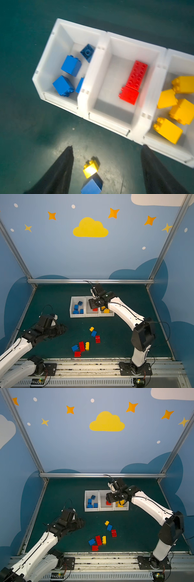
[request] what sideways move puts the gripper in line with the blue bin at pixel (47, 55)? Give it in cm. Use signs: + is left.
[reply] +12.1
[request] What is the Euclidean distance from the gripper fingertips to the red bin at pixel (133, 42)? Give it in cm.
[reply] 19.4
[request] How far forward, along the gripper's axis, is the blue bin at pixel (47, 55) from the tips of the jaws? Give it in cm.
[reply] 18.4
